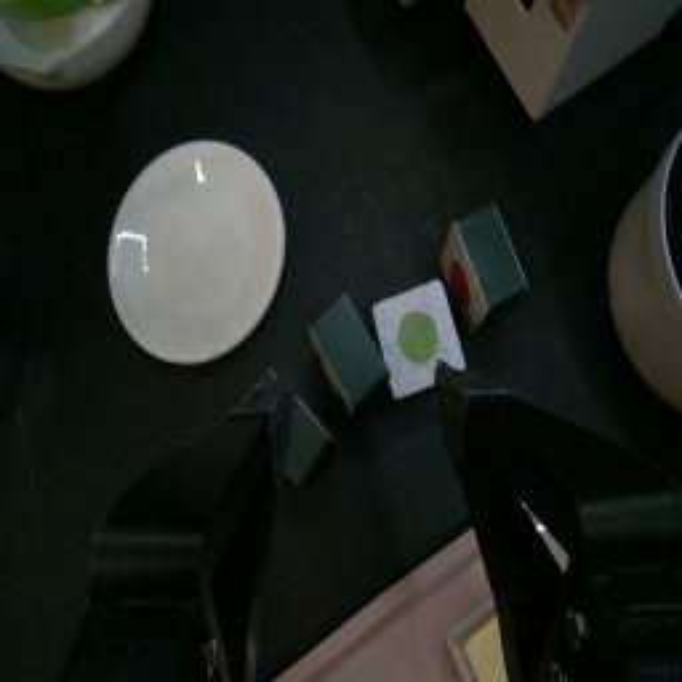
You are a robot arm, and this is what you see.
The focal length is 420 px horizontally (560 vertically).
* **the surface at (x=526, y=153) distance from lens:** 240 millimetres.
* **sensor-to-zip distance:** Not visible.
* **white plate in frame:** Yes.
